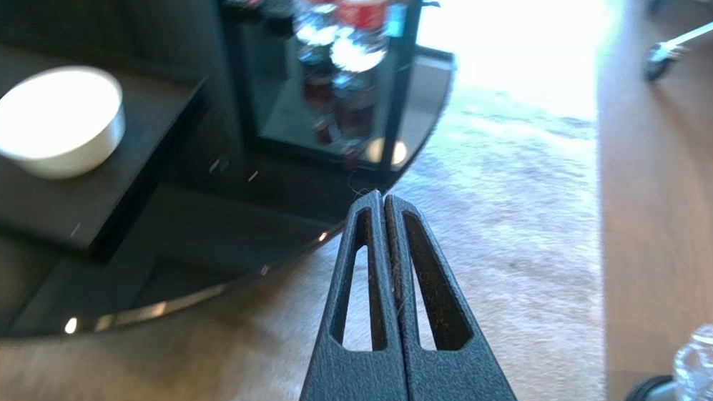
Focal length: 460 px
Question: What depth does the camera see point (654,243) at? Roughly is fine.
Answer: 1020mm

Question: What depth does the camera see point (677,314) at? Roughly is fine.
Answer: 921mm

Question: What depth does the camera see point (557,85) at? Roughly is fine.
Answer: 1317mm

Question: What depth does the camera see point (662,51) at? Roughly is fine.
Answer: 1304mm

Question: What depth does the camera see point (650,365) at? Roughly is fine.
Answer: 851mm

